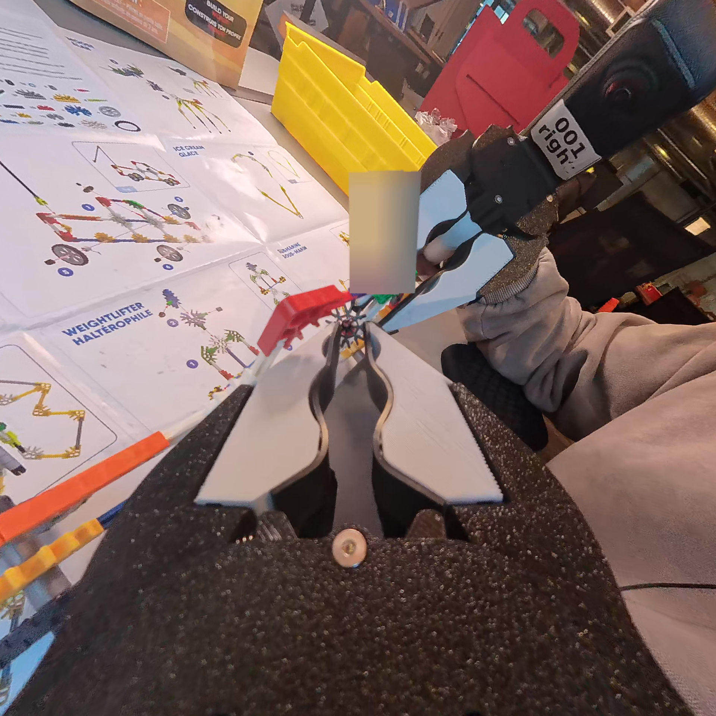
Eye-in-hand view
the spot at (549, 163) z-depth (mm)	192
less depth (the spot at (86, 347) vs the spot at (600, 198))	spot at (86, 347)
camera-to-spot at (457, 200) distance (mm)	178
